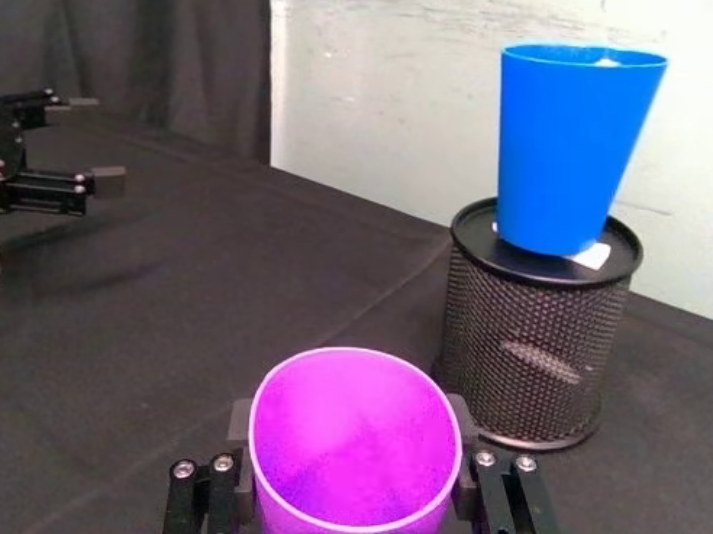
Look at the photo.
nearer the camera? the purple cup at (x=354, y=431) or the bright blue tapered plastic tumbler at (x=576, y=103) purple cup
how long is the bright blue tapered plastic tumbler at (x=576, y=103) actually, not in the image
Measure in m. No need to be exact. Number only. 0.09
